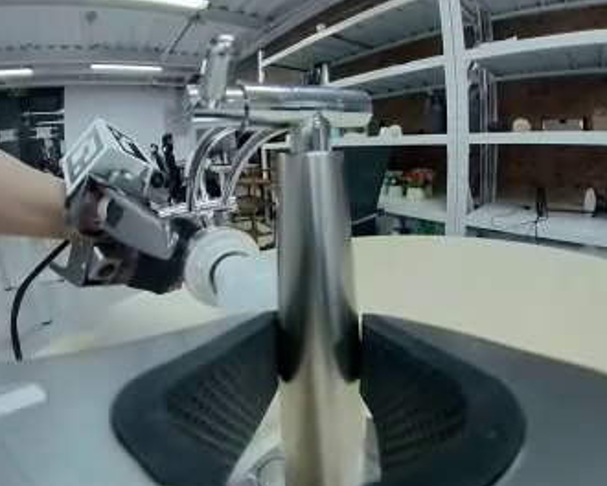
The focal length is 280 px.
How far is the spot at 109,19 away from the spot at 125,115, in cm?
232.2 centimeters
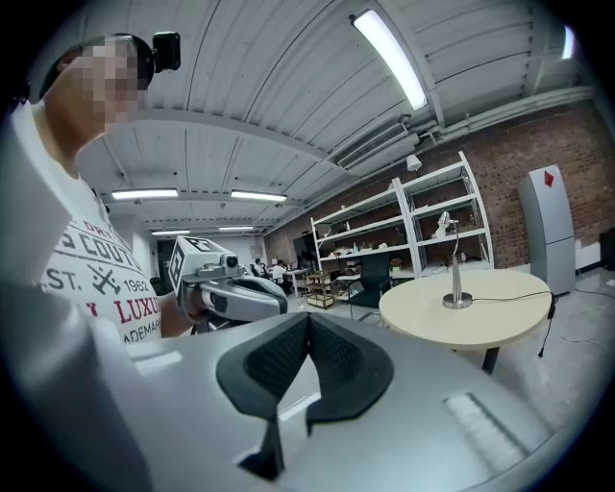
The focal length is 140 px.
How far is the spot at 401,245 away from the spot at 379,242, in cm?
86.1 centimeters
